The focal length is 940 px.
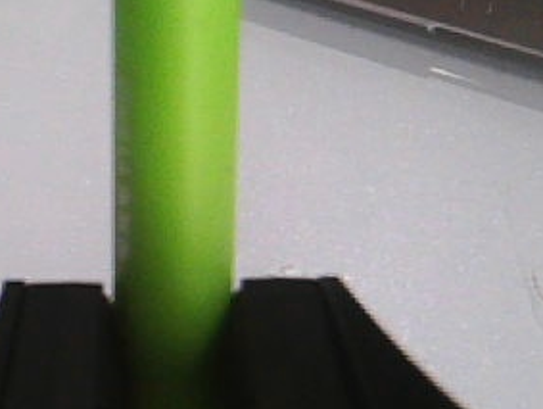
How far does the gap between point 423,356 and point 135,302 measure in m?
0.181

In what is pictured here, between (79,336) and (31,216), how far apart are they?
0.709 ft

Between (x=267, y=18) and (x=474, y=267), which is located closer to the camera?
(x=474, y=267)

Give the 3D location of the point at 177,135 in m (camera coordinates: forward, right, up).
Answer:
(0.101, -0.010, 0.007)

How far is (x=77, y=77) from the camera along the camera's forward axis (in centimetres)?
34.7

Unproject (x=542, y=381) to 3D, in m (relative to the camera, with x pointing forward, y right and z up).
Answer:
(0.273, 0.071, -0.046)

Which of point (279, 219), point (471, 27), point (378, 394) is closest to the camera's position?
point (378, 394)

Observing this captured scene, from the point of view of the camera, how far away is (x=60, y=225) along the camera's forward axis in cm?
30.6

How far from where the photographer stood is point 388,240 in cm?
30.1

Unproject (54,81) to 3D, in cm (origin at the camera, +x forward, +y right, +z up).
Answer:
(34.7, -8.1, 4.6)

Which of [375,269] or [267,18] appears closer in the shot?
[375,269]

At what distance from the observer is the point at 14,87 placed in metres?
0.345

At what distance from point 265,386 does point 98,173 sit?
0.759 feet

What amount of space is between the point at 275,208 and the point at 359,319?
0.668ft

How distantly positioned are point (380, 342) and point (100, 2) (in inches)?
11.81

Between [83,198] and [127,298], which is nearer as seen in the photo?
[127,298]

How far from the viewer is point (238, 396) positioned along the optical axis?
9.7 centimetres

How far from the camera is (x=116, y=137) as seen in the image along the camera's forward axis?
104 millimetres

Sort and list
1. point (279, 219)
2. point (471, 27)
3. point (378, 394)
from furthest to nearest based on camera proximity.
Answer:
1. point (471, 27)
2. point (279, 219)
3. point (378, 394)

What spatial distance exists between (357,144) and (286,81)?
1.52 inches

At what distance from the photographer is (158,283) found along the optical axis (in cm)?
10.6

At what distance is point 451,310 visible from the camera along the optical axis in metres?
0.286

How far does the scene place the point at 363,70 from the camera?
34.7 cm
